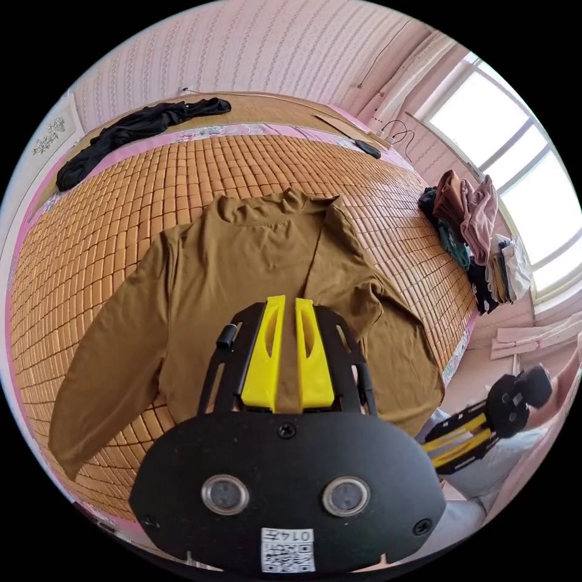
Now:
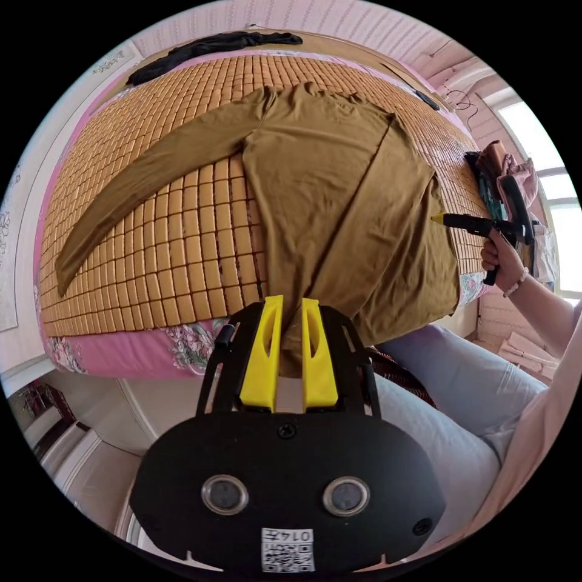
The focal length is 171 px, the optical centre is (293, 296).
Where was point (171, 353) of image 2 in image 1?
out of view
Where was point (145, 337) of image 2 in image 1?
out of view
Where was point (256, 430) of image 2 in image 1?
on the gripper
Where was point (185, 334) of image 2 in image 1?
out of view
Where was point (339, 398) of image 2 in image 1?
on the gripper
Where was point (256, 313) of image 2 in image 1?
on the gripper
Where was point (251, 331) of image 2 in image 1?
on the gripper
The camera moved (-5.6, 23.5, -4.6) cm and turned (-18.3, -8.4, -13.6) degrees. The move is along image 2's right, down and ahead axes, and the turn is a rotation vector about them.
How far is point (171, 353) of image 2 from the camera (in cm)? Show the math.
Same point in image 1: out of view, so can't triangulate
Estimated depth ~ 22.5 cm
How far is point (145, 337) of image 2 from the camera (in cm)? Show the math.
Same point in image 1: out of view, so can't triangulate
Estimated depth ~ 21.5 cm
